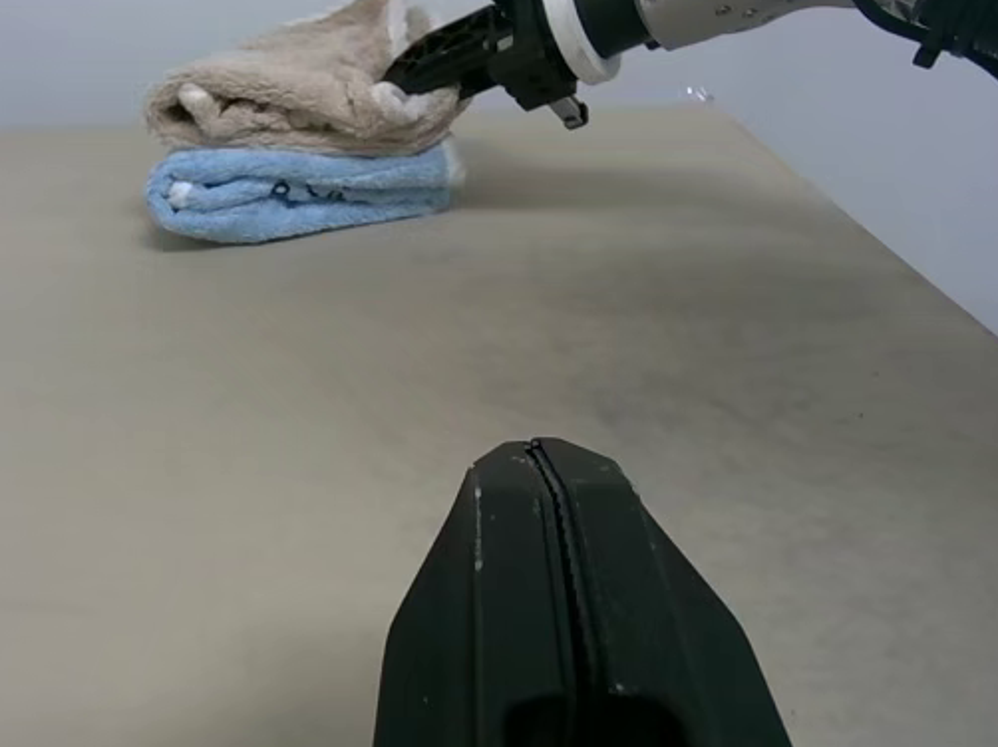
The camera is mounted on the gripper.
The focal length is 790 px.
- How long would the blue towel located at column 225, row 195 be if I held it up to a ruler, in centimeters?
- Estimated 14.0 centimeters.
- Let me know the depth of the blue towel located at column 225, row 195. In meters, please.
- Roughly 0.359 meters from the viewpoint.
